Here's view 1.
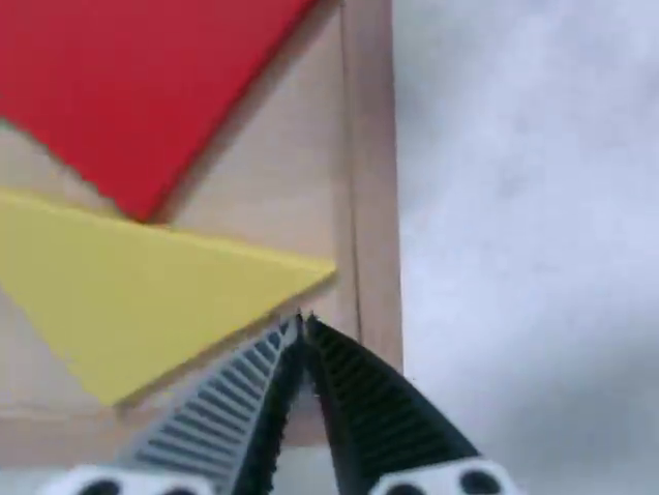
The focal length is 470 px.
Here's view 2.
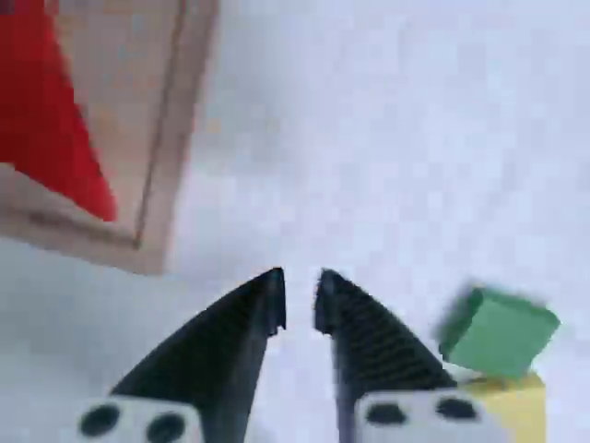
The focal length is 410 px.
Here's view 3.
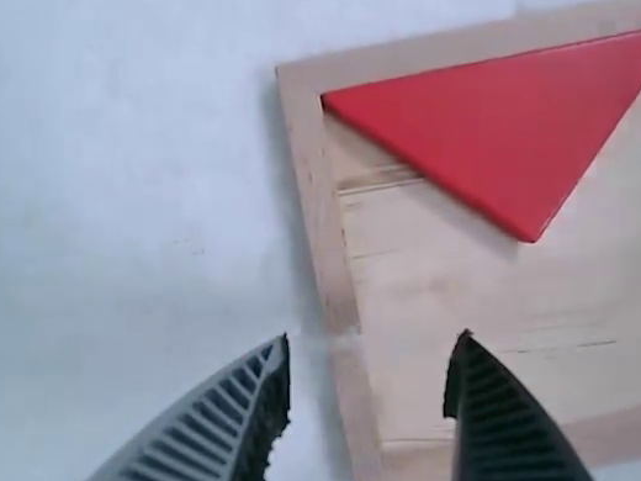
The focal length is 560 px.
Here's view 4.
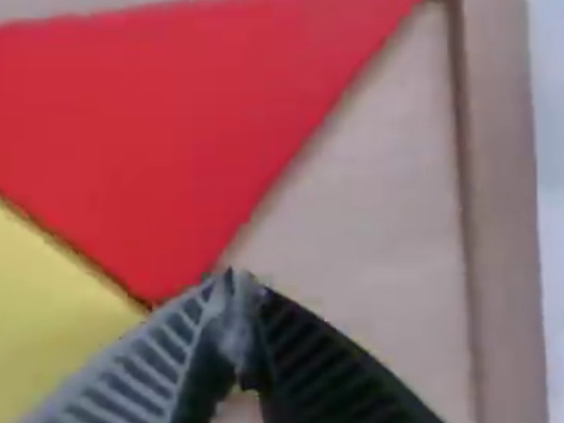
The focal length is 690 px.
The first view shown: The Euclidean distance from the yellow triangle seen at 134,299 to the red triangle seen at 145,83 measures 55 mm.
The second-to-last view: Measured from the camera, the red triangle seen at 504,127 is 147 mm away.
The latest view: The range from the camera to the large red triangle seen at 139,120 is 114 mm.
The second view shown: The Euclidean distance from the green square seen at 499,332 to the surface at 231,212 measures 119 mm.
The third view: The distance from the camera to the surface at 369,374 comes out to 155 mm.
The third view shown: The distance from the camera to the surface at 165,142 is 154 mm.
